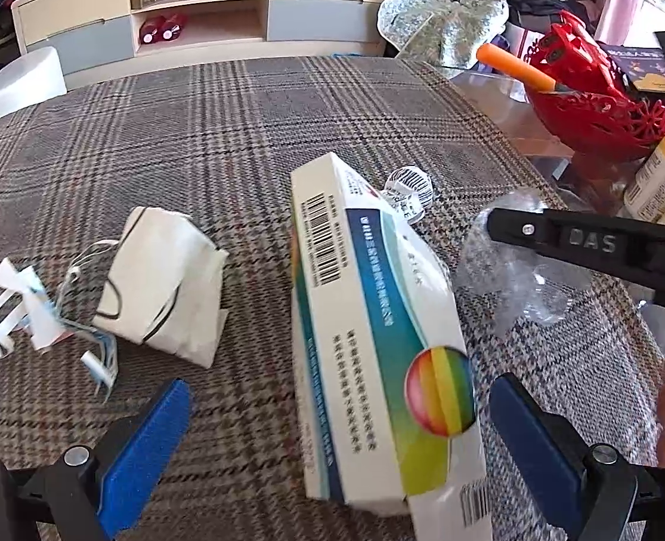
Which object has the greater depth, the crumpled white paper bag @ [164, 288] or the plaid tablecloth @ [235, 141]?
The plaid tablecloth

Depth order question: does the spot at pixel [237, 281] come after the spot at pixel [289, 449] going away from the camera? Write 1 for yes and 0 for no.
1

Of the spot at pixel [220, 72] and the spot at pixel [481, 239], which lies nearer to the camera?
The spot at pixel [481, 239]

Which would the camera see as farther away: the spot at pixel [370, 229] or the spot at pixel [368, 83]?
The spot at pixel [368, 83]

What is the depth value of the spot at pixel [488, 119]?
32.5cm

